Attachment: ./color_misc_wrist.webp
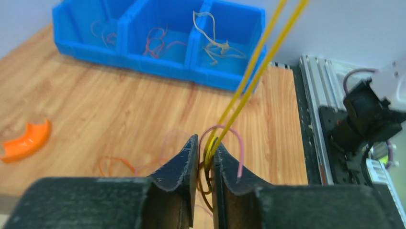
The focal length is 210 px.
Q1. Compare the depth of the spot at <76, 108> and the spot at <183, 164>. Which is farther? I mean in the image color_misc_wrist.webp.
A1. spot at <76, 108>

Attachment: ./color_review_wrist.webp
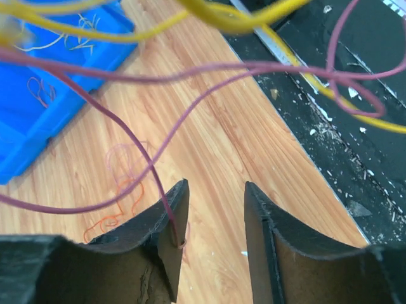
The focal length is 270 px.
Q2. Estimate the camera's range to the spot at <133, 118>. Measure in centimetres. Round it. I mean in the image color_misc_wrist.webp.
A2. 42

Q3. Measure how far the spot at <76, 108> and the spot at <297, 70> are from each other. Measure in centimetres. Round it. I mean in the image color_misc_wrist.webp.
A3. 59

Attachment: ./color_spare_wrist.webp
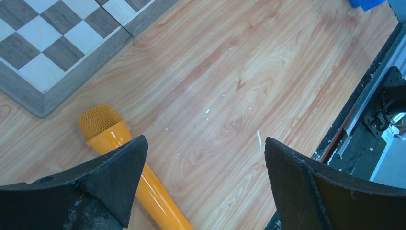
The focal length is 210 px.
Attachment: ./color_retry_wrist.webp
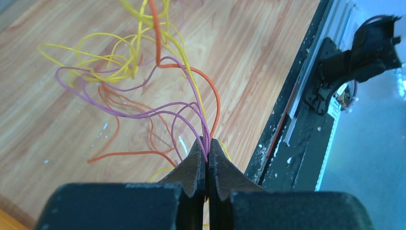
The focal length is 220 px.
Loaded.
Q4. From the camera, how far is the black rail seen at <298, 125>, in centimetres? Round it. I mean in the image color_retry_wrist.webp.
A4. 42

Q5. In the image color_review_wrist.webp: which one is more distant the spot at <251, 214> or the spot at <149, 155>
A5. spot at <149, 155>

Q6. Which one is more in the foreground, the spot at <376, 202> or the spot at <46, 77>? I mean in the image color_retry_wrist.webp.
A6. spot at <46, 77>

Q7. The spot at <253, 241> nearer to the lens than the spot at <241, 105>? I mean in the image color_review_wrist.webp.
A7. Yes

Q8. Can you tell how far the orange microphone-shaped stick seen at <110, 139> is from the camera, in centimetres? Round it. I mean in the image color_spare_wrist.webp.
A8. 23

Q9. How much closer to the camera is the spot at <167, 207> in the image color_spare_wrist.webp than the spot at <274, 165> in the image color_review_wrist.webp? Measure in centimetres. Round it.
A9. 5

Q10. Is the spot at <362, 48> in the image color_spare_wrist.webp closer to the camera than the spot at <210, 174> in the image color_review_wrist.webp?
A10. No

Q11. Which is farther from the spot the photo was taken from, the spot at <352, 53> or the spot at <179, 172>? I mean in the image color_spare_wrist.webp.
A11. spot at <352, 53>

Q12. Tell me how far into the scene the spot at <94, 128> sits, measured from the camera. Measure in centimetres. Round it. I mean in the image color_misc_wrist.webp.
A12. 39

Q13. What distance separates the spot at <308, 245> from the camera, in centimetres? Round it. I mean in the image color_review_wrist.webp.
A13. 7

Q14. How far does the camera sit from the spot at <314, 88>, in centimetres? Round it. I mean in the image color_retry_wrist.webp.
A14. 45

